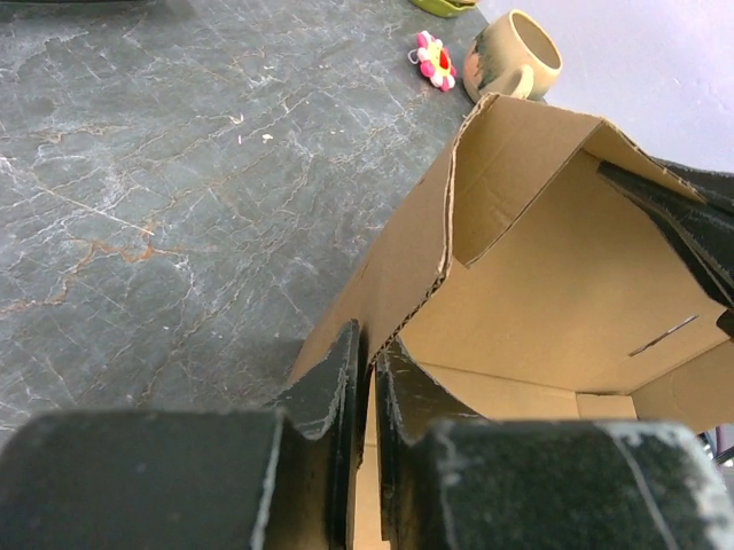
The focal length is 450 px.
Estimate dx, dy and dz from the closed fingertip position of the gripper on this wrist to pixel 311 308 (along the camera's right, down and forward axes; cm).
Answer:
(-3.9, 0.2, 14.6)

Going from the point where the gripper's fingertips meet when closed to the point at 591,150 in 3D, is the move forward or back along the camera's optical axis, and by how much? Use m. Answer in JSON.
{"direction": "forward", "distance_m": 0.024}

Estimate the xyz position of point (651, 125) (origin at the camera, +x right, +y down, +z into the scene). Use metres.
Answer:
(0.392, -0.213, 0.626)

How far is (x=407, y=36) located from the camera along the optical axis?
0.523 m

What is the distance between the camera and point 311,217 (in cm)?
32.8

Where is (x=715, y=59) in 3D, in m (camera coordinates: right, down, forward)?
(0.429, -0.274, 0.559)

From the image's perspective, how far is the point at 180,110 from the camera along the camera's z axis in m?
0.305

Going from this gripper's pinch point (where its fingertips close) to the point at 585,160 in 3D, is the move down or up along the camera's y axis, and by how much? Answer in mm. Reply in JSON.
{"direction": "up", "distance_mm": 66}

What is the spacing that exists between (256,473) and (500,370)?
310 mm

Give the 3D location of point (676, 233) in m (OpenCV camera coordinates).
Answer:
(0.129, -0.019, 0.190)

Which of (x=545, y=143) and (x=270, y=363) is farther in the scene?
(x=270, y=363)

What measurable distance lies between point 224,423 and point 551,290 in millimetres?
244

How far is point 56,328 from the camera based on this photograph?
21.3 cm

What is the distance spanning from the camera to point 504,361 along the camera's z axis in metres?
0.311

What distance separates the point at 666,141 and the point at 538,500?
743mm

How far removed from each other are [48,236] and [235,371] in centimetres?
11.8

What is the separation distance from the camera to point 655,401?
14.44 inches

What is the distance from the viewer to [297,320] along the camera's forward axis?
28.6 cm

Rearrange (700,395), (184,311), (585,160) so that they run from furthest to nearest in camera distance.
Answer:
(700,395) > (184,311) > (585,160)

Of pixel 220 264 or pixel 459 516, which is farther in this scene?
pixel 220 264

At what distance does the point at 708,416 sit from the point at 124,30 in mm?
514

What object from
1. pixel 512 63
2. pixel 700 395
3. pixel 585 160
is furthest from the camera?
pixel 512 63

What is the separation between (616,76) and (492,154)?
0.610 meters

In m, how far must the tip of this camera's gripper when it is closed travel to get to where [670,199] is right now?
0.124

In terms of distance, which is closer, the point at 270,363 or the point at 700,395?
the point at 270,363

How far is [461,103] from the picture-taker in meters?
0.523

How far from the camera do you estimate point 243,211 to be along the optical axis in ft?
0.980
